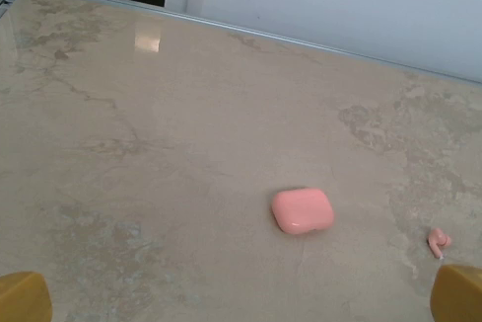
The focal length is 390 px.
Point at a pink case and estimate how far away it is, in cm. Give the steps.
Location: (302, 210)
Edge pixels: (298, 190), (306, 232)
Apparent size = sqrt((306 - 298)^2 + (232 - 190)^2) = 43 px
Real size ≈ 4.2 cm
Depth = focal length * real size / apparent size = 390 * 4.2 / 43 = 38.1 cm
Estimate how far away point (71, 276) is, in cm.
30.1
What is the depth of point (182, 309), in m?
0.30
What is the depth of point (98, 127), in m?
0.41
